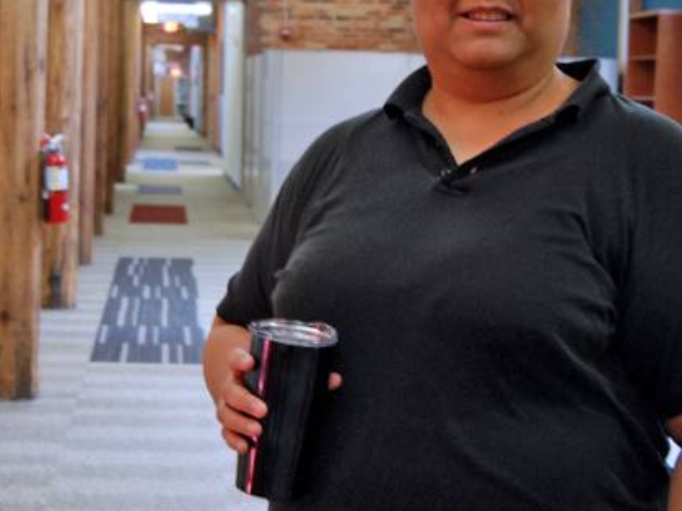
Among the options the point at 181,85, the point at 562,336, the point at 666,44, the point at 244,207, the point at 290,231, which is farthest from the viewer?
the point at 181,85

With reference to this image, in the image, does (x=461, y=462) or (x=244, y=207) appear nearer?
(x=461, y=462)

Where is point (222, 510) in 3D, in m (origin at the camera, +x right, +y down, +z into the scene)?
(-0.40, 0.86, 5.20)

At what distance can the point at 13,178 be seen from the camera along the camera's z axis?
6638 mm

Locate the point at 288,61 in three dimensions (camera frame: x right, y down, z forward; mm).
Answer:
(-481, -1798, 14153)

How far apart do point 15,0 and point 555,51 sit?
16.5 ft

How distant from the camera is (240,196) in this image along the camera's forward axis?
63.2 feet

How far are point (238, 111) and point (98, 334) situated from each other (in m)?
11.5

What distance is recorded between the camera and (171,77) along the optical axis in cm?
6114

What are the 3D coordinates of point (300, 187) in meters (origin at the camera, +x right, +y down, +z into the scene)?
(-0.05, -0.09, 2.00)

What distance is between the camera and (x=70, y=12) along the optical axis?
928 centimetres

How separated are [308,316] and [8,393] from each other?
206 inches

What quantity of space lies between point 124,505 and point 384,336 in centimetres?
362

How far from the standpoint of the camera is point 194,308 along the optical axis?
31.9 ft

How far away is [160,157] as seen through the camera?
1134 inches

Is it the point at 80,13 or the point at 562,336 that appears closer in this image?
the point at 562,336

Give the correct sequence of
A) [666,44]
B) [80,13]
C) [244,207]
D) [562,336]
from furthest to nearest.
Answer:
[244,207], [666,44], [80,13], [562,336]

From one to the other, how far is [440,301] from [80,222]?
33.4 ft

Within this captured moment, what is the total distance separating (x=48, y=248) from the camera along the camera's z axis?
9543 millimetres

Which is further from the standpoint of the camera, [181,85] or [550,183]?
[181,85]

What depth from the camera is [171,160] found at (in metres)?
27.6

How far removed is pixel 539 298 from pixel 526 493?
0.71ft

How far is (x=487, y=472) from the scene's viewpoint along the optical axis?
170cm
